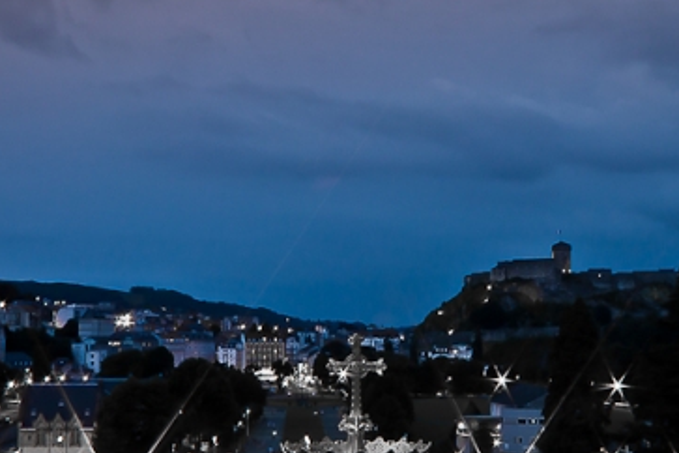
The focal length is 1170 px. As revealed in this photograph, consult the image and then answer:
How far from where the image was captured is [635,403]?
55.0 metres

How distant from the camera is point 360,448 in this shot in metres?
22.4

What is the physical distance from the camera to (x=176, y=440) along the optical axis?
79.4 m

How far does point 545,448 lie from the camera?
6033 centimetres
